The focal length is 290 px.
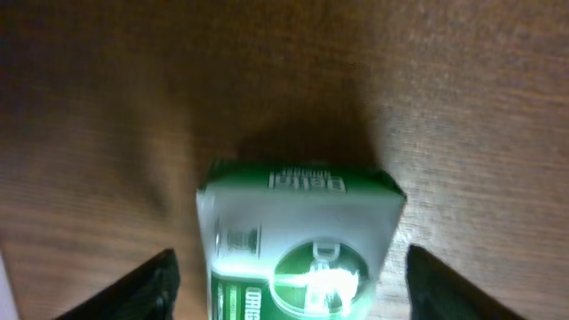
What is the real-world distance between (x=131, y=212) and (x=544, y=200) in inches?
6.00

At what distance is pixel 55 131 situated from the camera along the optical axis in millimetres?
95

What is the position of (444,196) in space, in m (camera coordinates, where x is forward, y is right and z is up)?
(0.104, 0.059, -0.013)

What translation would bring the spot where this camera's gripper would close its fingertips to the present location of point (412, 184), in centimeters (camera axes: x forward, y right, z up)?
(0.7, 4.6, 2.6)

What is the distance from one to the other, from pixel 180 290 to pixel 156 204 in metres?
0.044

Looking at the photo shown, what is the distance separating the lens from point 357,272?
0.082m

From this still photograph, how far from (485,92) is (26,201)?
0.163m

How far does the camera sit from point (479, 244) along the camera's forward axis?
0.113 m

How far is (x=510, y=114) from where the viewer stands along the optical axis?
0.091 metres

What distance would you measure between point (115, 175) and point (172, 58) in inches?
1.87

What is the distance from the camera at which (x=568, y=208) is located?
105 millimetres

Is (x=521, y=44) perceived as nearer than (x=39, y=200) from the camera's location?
Yes

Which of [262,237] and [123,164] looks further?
[123,164]

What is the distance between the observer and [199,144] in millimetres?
96

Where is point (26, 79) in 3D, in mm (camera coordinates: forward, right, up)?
(88, -79, 25)

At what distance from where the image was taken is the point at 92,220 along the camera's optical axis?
11.0 cm

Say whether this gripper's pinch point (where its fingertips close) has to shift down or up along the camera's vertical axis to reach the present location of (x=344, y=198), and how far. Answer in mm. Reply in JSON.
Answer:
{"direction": "up", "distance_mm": 25}

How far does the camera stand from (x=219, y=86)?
0.290ft

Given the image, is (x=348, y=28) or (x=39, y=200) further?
(x=39, y=200)

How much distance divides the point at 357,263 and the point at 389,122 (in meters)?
0.045

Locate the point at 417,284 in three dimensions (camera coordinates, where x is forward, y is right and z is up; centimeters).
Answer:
(8.5, 4.0, -3.7)

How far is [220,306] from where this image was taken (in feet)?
0.285

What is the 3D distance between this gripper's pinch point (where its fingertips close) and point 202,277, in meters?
0.045

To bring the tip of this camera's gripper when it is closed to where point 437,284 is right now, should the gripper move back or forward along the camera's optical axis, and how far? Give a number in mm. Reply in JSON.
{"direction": "back", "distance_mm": 21}
